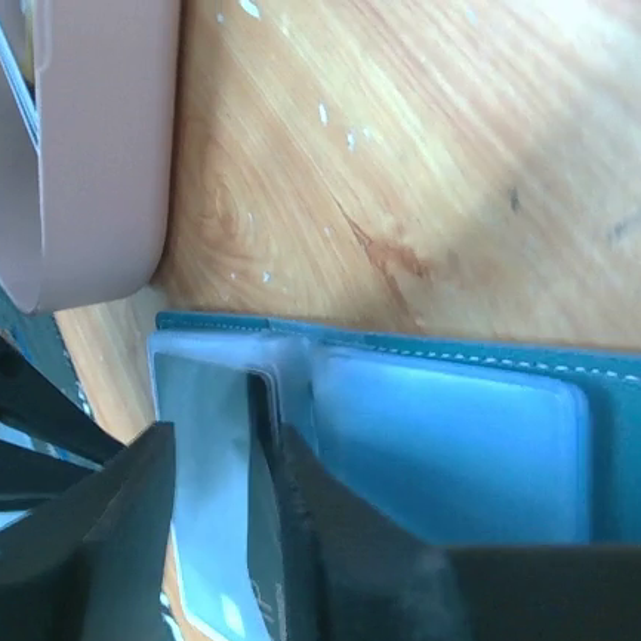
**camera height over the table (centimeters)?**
9.7

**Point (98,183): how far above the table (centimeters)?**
2.9

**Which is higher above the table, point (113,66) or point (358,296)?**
point (113,66)

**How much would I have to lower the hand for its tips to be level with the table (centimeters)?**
2.7

